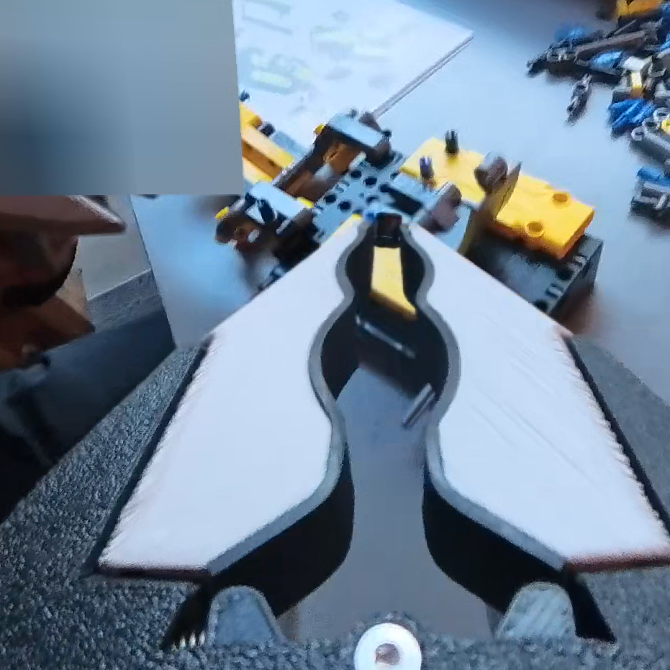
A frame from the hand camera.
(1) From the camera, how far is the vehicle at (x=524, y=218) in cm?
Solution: 20
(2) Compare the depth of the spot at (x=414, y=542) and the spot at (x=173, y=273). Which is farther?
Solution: spot at (x=173, y=273)
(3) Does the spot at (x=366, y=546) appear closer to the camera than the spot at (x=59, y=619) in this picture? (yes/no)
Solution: no
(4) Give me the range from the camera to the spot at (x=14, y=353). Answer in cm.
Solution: 118
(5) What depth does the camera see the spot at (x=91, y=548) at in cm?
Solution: 7
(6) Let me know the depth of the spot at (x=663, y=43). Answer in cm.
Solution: 26
